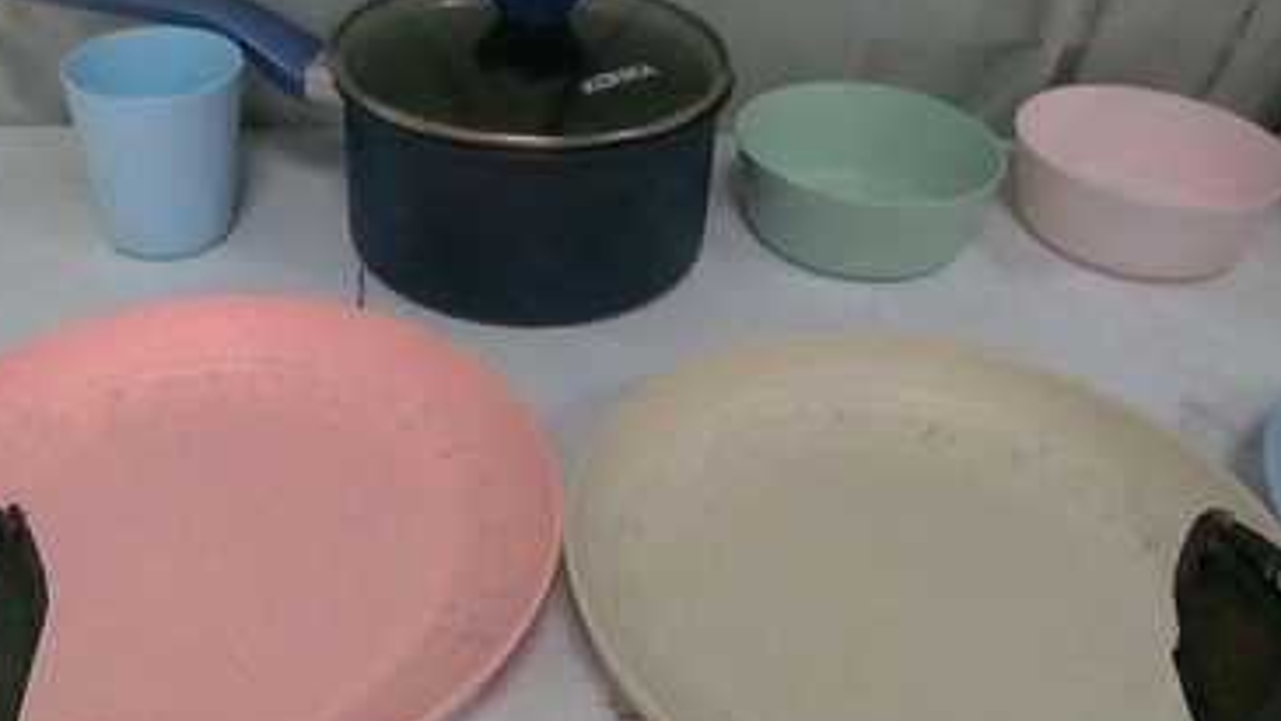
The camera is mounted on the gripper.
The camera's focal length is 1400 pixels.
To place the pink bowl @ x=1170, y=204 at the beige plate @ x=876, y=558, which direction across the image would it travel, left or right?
Left.
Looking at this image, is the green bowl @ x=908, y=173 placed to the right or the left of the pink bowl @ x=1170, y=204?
Left.
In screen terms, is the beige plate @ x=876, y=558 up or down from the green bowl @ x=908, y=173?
Down.
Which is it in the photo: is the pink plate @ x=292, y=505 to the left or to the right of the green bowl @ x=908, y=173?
Left.
